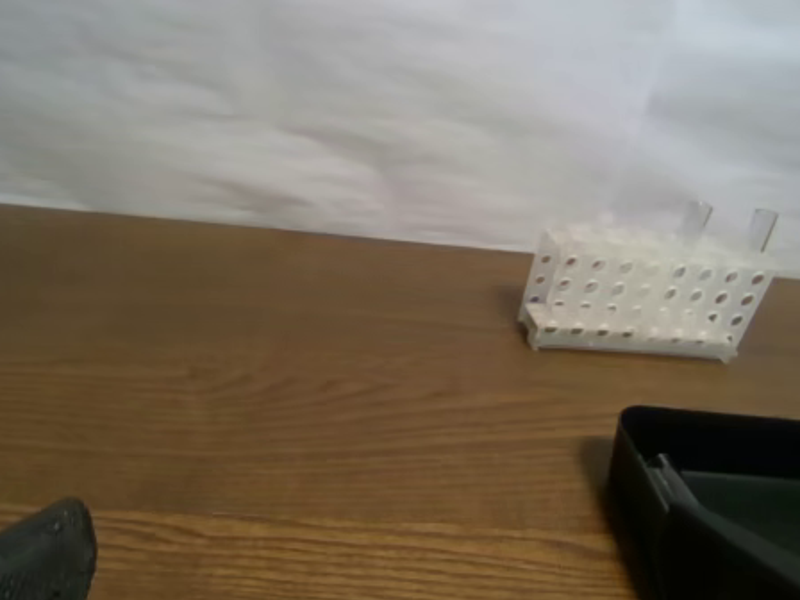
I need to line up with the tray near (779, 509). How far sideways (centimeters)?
Right 24.0 cm.

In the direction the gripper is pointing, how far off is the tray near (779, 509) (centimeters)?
19.5 cm.

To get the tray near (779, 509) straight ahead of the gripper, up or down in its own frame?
Down.

